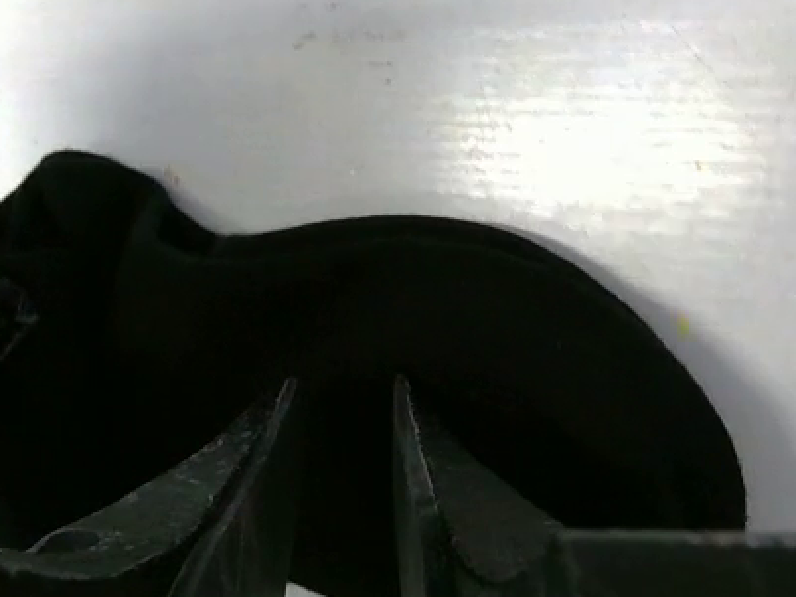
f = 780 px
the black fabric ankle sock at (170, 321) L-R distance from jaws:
Left by 0.04 metres.
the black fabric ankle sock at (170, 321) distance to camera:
0.17 metres.
